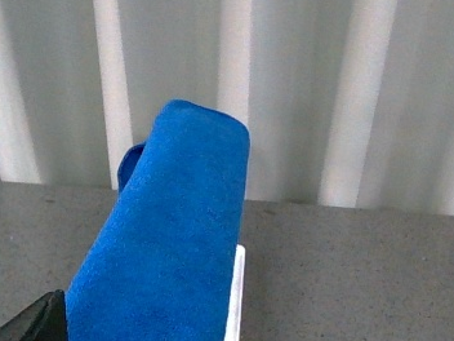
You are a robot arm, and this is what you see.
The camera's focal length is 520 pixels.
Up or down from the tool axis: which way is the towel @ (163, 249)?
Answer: Move the gripper down.
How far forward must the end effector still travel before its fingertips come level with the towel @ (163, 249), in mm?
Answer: 204 millimeters in the pointing direction.
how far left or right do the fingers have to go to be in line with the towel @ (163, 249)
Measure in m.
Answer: 0.050 meters to the left or so.
